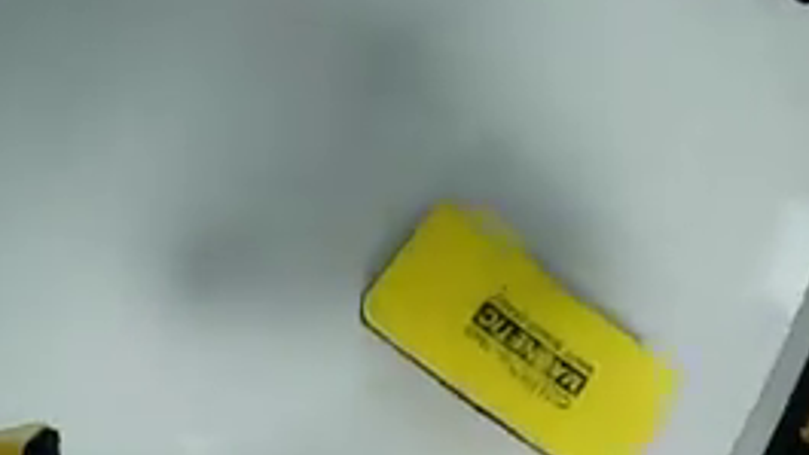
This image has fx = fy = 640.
Is the eraser near column 520, row 334 more than 8 centimetres in width? True or false? False.
Determine the distance from the board near column 193, row 25 to the eraser near column 520, row 334. [centimeters] 16.8 centimetres.
